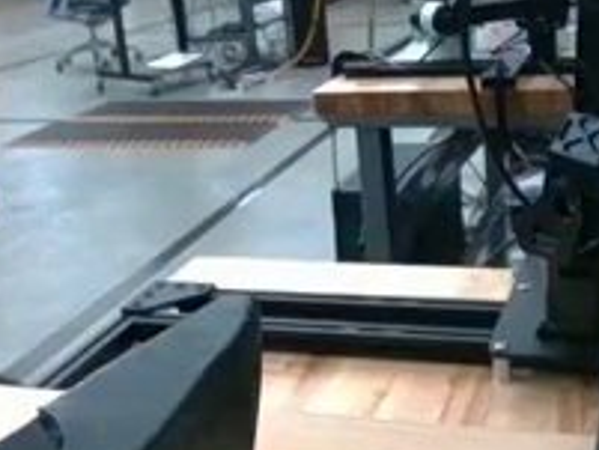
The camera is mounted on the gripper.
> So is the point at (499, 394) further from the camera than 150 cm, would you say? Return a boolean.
False
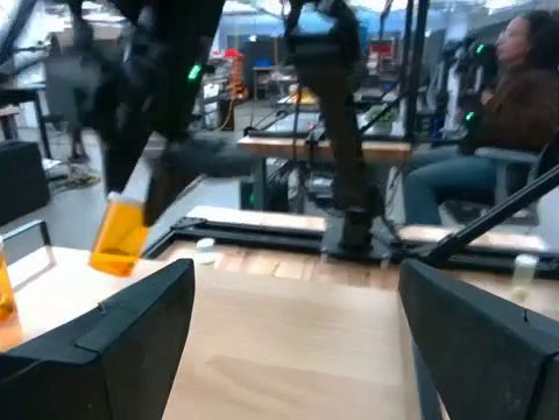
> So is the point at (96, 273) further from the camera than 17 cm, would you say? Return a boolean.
True
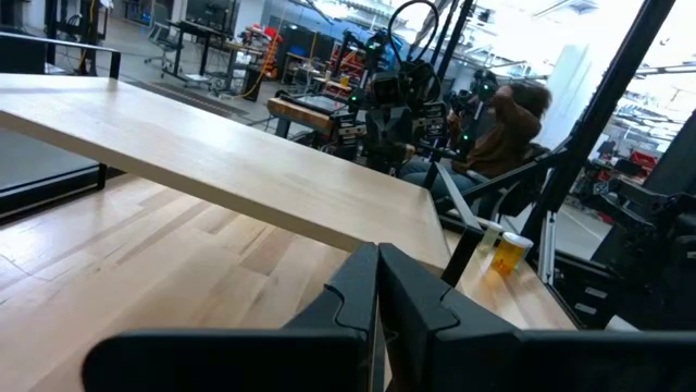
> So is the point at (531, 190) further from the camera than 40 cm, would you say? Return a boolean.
True
